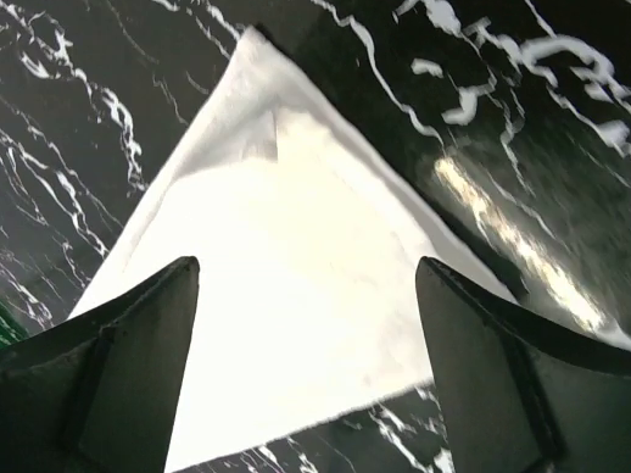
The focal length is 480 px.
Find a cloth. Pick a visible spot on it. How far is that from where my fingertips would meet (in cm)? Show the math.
Where the fingertips would meet: pixel (306, 268), depth ~ 14.9 cm
Cloth: pixel (308, 237), depth ~ 25.1 cm
Ahead = object depth - fingertip depth = 25.1 - 14.9 = 10.2 cm
Right of the fingertips ~ 0.0 cm
Down from the fingertips ~ -0.3 cm
Distance = sqrt(ahead**2 + right**2 + down**2) = sqrt(10.2**2 + 0.0**2 + (-0.3)**2) = 10.2 cm
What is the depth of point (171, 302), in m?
0.122
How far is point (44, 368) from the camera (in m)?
0.067
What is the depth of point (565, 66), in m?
0.156
